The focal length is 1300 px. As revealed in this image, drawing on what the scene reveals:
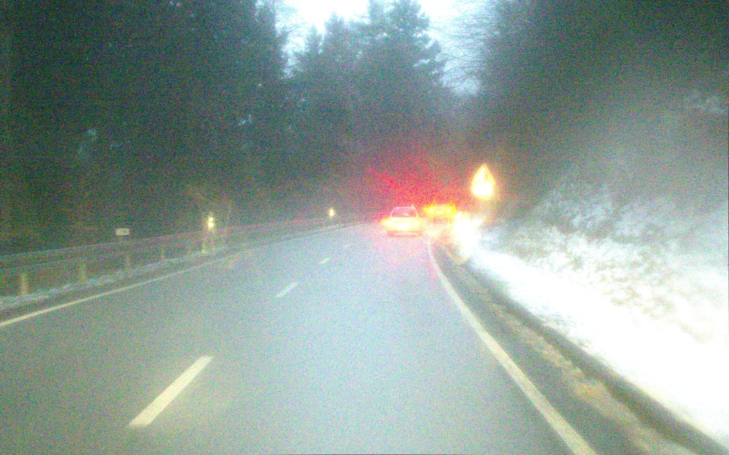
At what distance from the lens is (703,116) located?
22946mm

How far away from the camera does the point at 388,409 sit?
31.2ft

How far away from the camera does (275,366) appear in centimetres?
1198

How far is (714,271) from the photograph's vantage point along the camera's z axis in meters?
15.3

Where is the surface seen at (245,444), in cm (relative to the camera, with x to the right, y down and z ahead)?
(-74, 139, 824)

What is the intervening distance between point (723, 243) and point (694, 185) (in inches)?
135

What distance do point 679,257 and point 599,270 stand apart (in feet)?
12.1

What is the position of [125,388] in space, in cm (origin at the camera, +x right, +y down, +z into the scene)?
(-191, 133, 1047)

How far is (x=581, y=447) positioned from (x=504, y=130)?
123 feet

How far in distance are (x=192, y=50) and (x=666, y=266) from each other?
32.9 meters

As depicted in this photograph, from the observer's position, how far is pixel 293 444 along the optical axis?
811 cm

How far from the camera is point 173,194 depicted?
47656 millimetres

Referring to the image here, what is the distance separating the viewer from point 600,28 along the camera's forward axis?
112ft

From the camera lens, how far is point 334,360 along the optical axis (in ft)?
40.8

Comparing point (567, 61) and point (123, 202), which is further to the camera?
point (123, 202)

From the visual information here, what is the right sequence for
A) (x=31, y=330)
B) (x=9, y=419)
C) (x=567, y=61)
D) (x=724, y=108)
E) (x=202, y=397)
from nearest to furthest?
(x=9, y=419) → (x=202, y=397) → (x=31, y=330) → (x=724, y=108) → (x=567, y=61)

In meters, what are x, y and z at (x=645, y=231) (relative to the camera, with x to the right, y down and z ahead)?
(4.37, 0.12, 20.09)

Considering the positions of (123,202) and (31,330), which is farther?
(123,202)

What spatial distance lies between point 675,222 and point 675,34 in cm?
1413

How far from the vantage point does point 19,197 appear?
2481 cm

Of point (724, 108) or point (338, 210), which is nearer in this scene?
point (724, 108)

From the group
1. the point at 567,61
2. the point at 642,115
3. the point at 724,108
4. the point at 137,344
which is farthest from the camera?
the point at 567,61

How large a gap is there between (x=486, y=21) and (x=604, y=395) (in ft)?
117
